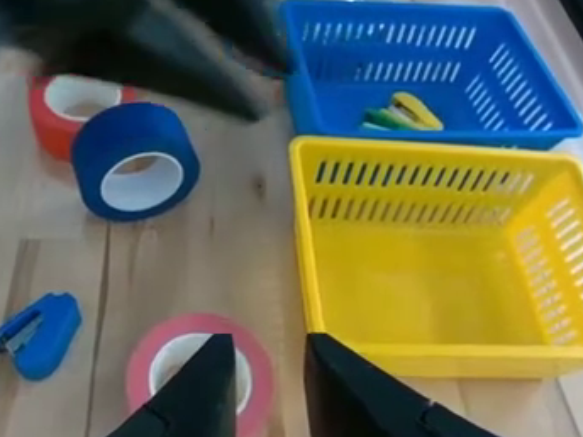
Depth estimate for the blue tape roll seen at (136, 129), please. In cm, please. 25.5 centimetres.
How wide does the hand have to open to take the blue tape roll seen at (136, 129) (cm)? About 5.6 centimetres across.
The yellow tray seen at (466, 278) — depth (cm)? Roughly 30.2 centimetres from the viewpoint.
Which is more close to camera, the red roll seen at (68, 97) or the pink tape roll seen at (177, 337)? It looks like the pink tape roll is nearer.
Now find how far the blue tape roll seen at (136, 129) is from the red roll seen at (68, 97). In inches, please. 3.5 inches
